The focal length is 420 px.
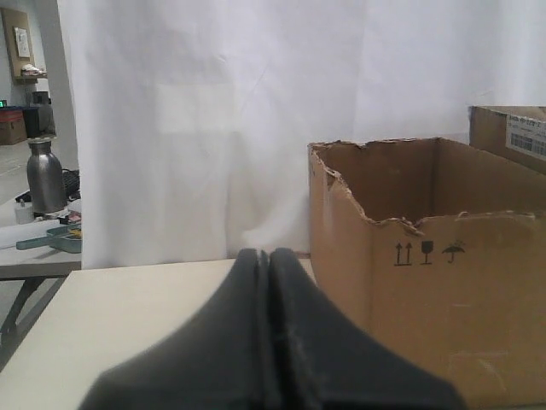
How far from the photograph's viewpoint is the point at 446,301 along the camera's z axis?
360 mm

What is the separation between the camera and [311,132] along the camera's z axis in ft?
2.16

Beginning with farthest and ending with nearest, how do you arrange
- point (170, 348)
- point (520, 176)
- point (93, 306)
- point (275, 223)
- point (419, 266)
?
point (275, 223), point (93, 306), point (520, 176), point (419, 266), point (170, 348)

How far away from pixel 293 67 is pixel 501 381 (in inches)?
18.18

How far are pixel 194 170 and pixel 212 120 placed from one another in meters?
0.08

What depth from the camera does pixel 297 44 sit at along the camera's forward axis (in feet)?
2.01

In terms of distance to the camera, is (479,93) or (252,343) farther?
(479,93)

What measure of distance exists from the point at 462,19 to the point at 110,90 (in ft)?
1.73

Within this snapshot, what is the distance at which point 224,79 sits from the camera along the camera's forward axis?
618mm

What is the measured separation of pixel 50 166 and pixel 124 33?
49.8 centimetres

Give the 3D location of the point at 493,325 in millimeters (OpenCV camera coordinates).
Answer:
(194, 122, 372)

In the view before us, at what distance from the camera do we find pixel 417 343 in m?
0.37

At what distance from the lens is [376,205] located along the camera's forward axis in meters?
0.70

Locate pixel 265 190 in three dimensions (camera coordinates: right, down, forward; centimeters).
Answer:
(-1.0, 0.7, 67.9)

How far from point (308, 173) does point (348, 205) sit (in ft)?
0.95

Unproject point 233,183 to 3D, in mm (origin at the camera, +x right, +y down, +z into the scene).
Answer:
(-61, -4, 669)

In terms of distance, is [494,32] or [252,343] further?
[494,32]

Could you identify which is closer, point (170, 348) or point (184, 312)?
point (170, 348)

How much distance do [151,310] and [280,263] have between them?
51.0cm

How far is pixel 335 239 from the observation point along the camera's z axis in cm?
46.3

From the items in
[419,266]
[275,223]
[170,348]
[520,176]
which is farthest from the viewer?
[275,223]

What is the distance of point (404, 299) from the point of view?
35.7 cm

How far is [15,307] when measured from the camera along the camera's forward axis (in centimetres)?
92.4
